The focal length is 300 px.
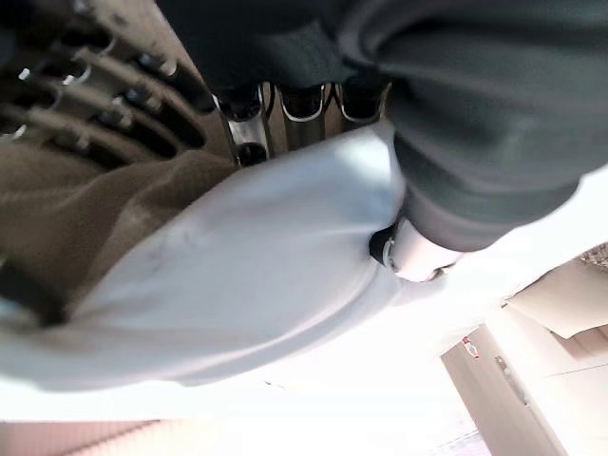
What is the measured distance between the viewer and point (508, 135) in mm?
120

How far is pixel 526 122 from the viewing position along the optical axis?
0.114 metres

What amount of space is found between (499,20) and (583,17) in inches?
0.89

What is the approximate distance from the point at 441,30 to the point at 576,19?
0.040 metres

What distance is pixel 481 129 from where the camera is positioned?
0.125 m

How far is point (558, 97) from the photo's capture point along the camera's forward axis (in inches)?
4.02

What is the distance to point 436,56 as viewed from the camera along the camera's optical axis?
11.4cm

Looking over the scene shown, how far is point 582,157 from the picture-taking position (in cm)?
12.8

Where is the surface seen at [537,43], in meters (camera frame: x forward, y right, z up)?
(0.093, 0.072, 0.064)

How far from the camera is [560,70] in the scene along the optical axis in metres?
0.096

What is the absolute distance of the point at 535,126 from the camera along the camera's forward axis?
4.51 inches

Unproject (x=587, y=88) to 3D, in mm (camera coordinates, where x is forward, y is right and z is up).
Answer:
(98, 93, 52)
